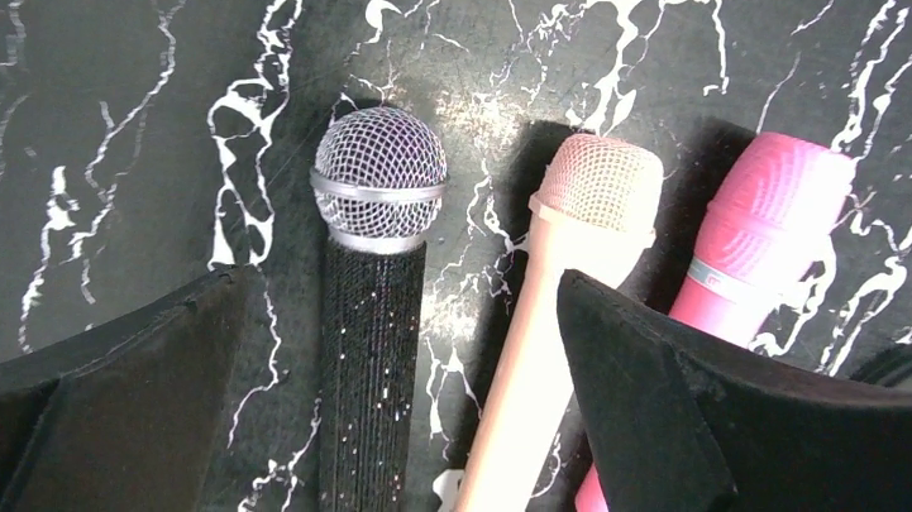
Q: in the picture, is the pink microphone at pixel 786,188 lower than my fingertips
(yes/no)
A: no
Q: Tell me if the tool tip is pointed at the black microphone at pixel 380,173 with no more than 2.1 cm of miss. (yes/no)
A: yes
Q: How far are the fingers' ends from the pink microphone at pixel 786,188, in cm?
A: 16.5
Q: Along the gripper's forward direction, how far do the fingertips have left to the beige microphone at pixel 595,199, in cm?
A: 5.0
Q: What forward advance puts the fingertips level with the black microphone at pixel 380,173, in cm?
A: 4.5
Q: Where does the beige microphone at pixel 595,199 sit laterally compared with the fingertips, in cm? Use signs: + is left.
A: -7.0
